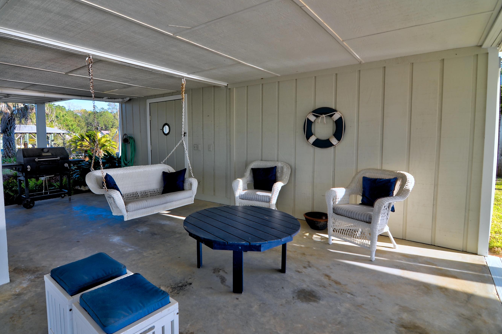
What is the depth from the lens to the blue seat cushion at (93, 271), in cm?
169.3
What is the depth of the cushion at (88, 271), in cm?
169.3
